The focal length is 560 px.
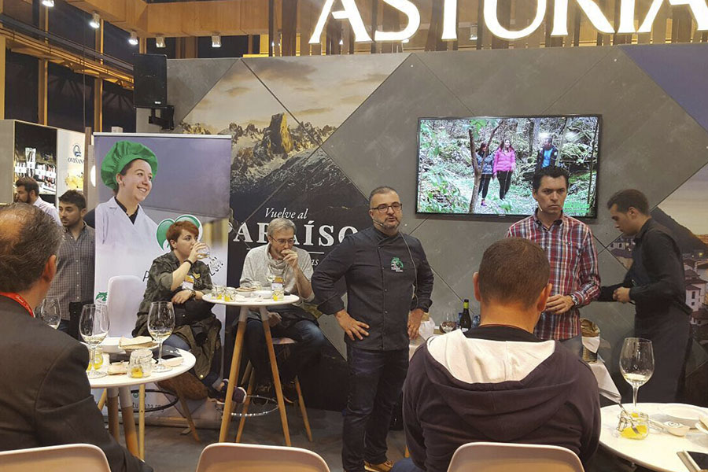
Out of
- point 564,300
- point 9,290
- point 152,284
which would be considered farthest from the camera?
point 152,284

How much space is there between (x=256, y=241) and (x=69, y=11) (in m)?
7.31

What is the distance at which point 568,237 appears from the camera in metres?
3.27

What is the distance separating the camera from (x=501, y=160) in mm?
4359

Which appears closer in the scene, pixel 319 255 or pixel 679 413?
pixel 679 413

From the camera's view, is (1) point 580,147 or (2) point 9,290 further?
(1) point 580,147

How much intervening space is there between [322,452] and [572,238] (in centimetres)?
219

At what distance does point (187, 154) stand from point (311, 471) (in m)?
3.33

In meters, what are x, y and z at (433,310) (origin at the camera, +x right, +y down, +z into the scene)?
(0.65, 0.60, 4.55)

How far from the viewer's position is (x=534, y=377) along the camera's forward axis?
1435 millimetres

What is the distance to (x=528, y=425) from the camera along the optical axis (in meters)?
1.45

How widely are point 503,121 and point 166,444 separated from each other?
3.46 metres

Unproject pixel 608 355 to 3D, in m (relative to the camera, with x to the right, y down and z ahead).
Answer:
(1.92, 0.90, 4.23)

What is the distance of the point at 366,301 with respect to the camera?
3.33 metres

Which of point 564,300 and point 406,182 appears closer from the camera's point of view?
point 564,300

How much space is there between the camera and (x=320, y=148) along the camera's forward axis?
4.75m

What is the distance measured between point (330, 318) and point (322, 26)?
2.54 m

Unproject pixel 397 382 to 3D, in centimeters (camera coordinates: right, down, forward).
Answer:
(27, 90, 345)

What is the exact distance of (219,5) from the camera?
806 cm

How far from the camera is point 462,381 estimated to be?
57.2 inches

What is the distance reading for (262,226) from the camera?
4832 mm

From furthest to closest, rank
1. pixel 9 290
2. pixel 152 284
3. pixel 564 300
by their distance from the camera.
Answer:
1. pixel 152 284
2. pixel 564 300
3. pixel 9 290

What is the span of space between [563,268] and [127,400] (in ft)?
7.91
